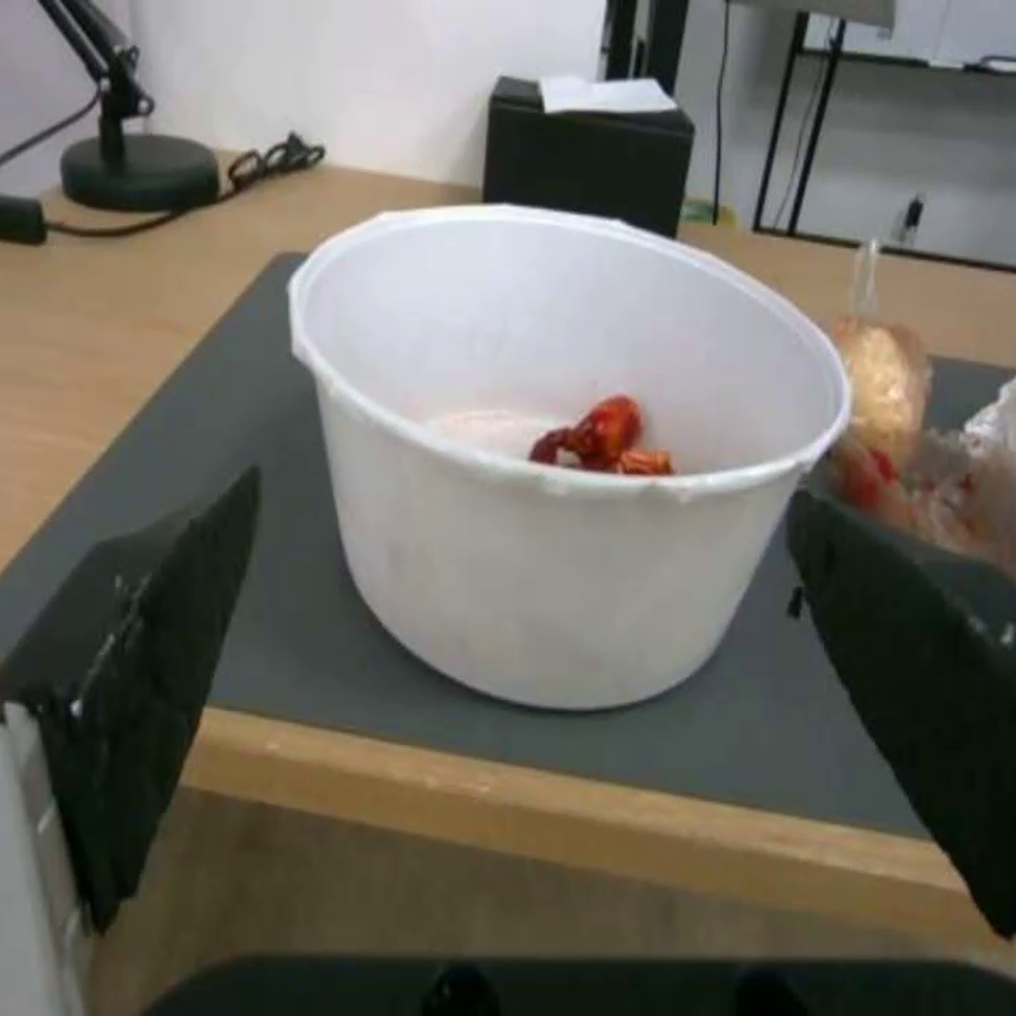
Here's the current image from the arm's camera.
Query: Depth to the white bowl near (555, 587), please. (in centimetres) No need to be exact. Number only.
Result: 24
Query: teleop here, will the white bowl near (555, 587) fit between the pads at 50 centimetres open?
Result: yes
